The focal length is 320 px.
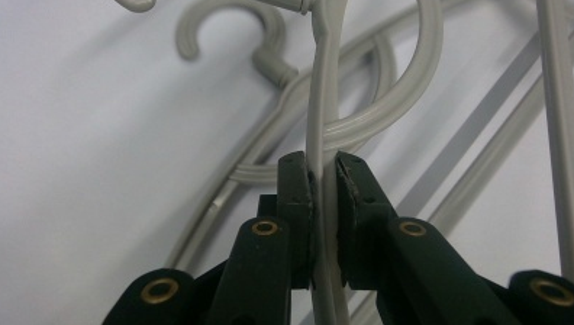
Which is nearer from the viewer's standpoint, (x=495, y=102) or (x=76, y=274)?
(x=76, y=274)

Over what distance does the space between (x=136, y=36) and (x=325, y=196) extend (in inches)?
6.64

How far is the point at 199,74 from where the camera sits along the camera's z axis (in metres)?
0.190

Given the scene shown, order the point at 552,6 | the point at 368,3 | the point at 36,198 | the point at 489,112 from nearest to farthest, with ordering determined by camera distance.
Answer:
the point at 552,6, the point at 36,198, the point at 489,112, the point at 368,3

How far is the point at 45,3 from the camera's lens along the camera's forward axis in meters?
0.203

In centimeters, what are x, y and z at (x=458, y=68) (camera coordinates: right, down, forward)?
(10.9, -5.9, 19.5)

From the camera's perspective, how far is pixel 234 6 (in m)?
0.203

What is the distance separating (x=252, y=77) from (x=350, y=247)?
0.447 feet

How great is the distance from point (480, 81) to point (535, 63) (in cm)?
4.2

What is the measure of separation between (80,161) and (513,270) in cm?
23.9

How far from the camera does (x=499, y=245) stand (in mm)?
165

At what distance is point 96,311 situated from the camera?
15.3 cm

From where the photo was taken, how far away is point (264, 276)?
59mm

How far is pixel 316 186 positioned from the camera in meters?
0.103

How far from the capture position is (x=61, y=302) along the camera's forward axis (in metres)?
0.154

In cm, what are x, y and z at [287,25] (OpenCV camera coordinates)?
(0.0, -8.9, 20.3)

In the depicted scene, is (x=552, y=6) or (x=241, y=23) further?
(x=241, y=23)

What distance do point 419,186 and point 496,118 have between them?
0.221 feet

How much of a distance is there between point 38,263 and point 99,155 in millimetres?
60

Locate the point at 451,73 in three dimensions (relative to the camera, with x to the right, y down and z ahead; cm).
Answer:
(10.3, -5.6, 19.4)

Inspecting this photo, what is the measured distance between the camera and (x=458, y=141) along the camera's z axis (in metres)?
0.182

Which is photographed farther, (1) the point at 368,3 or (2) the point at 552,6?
(1) the point at 368,3

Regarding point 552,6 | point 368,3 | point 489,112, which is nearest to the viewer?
point 552,6
